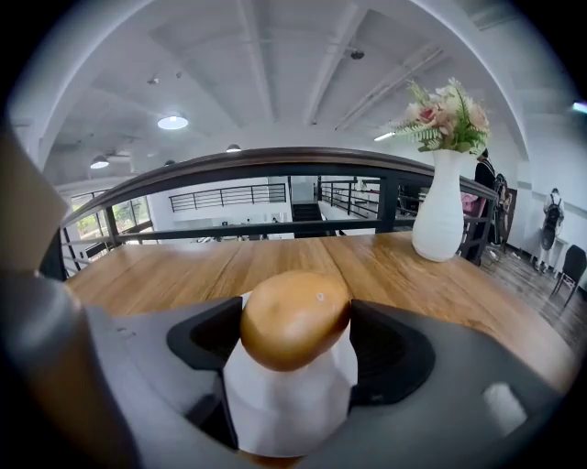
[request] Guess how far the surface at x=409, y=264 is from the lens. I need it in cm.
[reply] 20 centimetres
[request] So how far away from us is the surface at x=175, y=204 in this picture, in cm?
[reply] 492 centimetres
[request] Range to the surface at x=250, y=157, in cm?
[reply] 35 centimetres
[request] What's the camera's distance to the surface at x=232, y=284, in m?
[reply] 0.18 metres
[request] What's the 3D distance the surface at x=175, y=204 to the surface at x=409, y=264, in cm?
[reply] 734 centimetres
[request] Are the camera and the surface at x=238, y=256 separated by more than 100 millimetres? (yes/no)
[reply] yes
